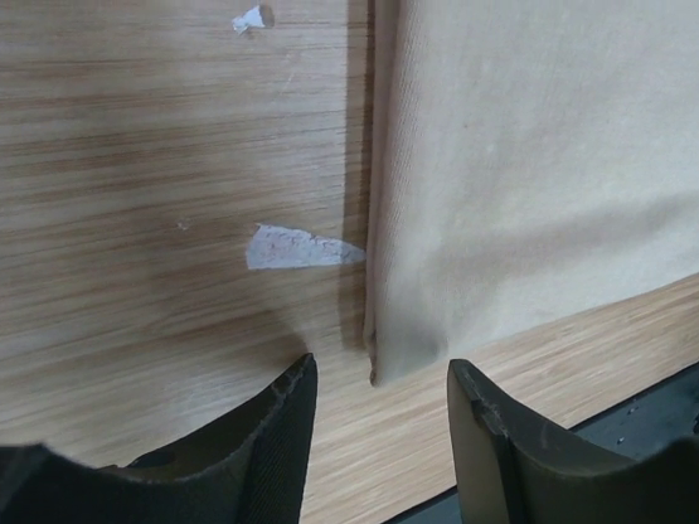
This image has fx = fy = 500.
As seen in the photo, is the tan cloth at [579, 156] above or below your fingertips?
Above

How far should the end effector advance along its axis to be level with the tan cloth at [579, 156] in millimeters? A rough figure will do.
53 mm

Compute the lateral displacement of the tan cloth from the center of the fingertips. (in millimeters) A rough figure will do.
Right: 62 mm

